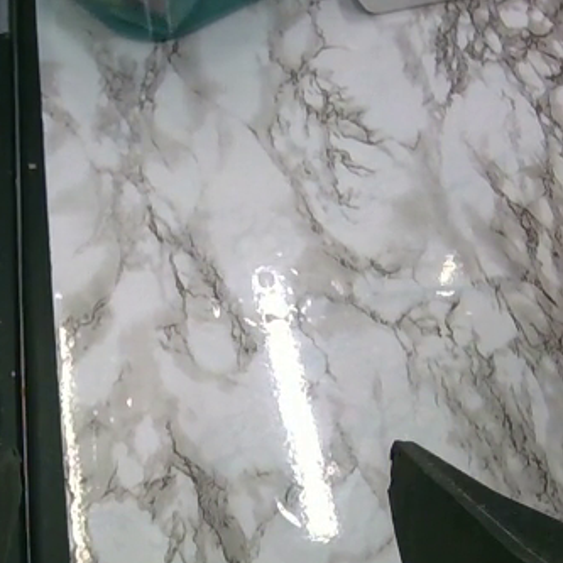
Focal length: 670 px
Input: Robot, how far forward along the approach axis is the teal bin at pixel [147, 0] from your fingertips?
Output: I'd say 16.4 inches.
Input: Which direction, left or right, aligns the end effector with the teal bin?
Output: Left.
